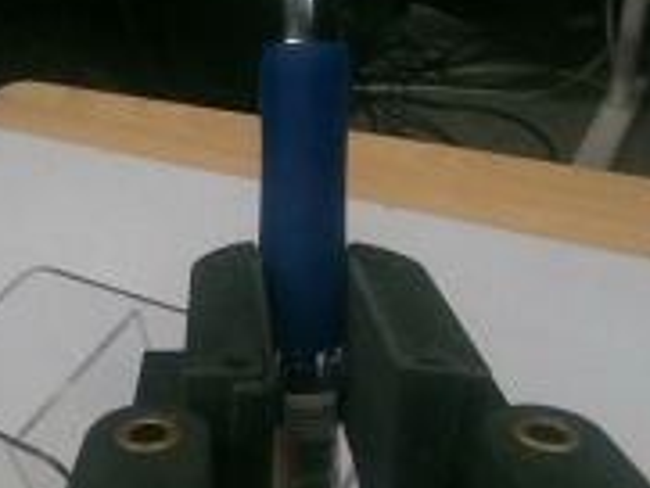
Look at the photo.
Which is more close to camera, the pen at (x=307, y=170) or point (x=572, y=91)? That would be the pen at (x=307, y=170).
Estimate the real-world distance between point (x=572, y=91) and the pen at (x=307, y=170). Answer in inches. It comes to 74.8 in.
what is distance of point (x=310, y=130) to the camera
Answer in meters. 0.083 m, roughly.
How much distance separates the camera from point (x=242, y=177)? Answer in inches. I'd estimate 18.5 in.
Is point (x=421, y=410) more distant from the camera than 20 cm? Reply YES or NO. NO
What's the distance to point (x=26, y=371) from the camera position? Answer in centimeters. The depth is 25.1 cm.
